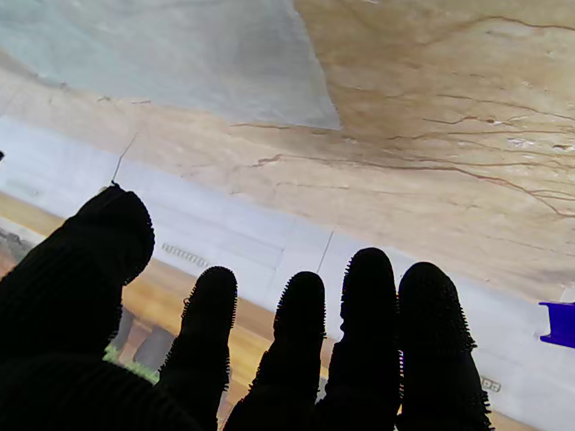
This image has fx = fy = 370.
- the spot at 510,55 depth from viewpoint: 12 cm
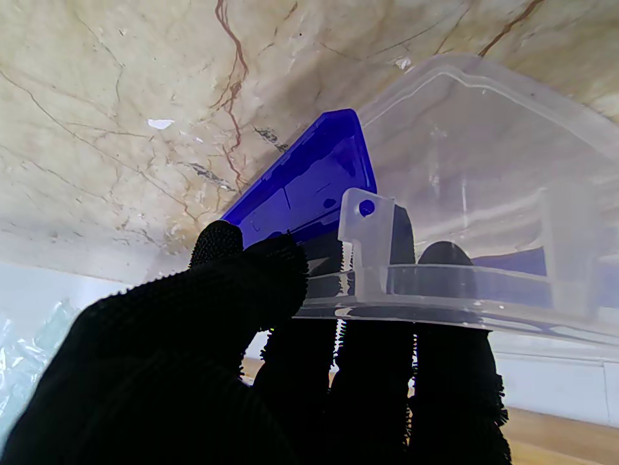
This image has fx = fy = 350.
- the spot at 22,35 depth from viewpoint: 10 cm
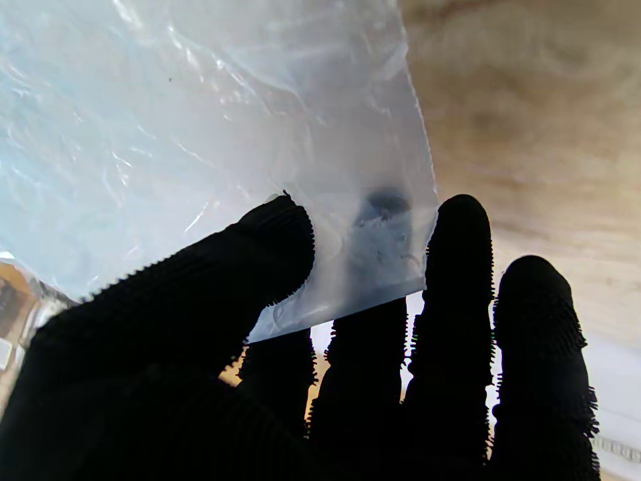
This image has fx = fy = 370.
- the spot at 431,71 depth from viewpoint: 7 cm
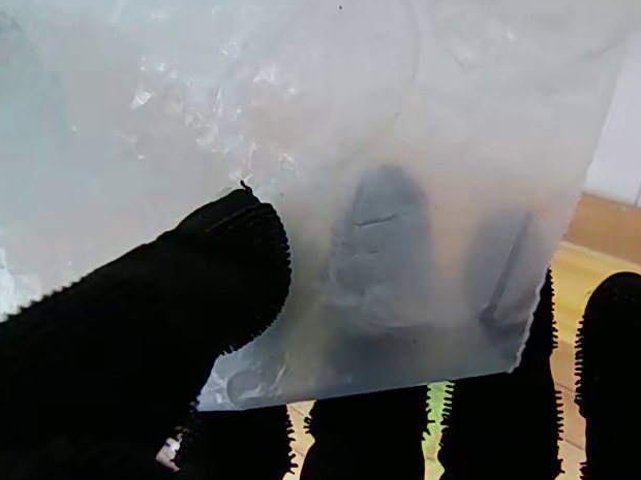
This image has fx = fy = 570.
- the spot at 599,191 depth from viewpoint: 33 cm
